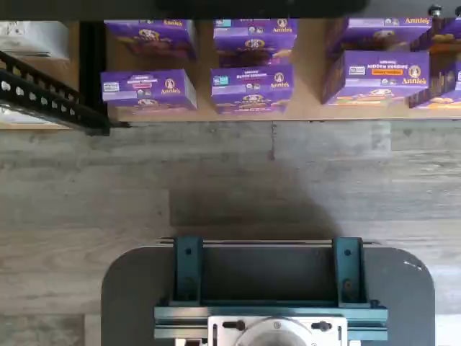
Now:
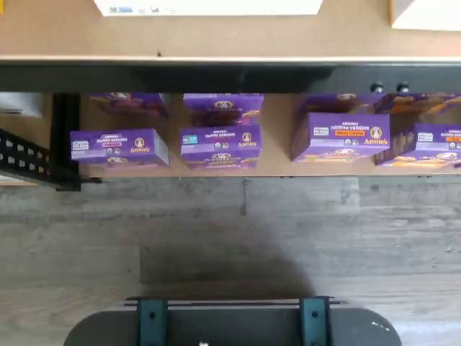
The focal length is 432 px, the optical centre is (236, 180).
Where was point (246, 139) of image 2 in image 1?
[279, 79]
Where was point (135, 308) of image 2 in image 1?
[172, 245]
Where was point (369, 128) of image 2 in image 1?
[407, 67]
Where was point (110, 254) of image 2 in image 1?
[141, 198]
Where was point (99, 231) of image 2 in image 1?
[130, 175]
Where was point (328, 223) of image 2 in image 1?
[358, 168]
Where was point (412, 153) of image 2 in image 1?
[450, 93]
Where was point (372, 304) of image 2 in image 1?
[400, 247]
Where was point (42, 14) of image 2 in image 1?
out of view
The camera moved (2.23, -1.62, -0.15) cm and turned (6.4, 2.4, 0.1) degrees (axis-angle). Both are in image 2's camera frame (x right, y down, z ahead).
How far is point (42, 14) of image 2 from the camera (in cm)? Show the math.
Match in image 1: out of view, so can't triangulate
Estimated depth ≈ 28.8 cm
